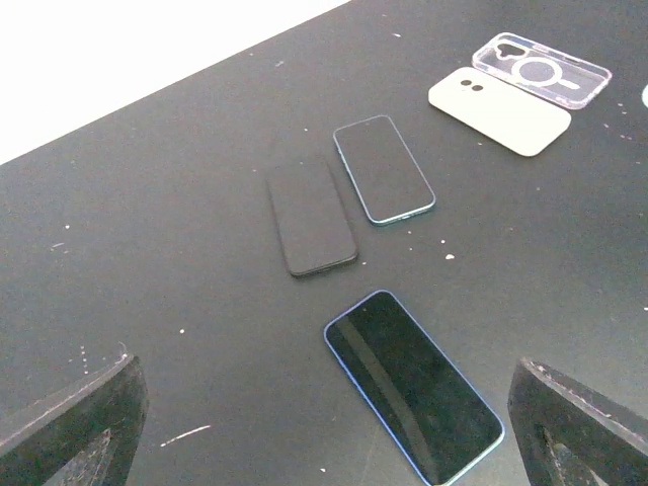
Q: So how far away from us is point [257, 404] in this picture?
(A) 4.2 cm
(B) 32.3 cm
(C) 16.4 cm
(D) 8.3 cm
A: (B)
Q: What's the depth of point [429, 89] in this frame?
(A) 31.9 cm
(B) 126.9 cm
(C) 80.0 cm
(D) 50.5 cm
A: (D)
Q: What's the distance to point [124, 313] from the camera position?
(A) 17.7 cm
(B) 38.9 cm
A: (B)
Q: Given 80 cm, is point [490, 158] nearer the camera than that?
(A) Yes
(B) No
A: (A)
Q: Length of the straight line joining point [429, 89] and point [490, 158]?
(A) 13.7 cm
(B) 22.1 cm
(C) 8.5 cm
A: (A)
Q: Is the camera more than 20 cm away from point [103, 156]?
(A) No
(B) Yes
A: (B)
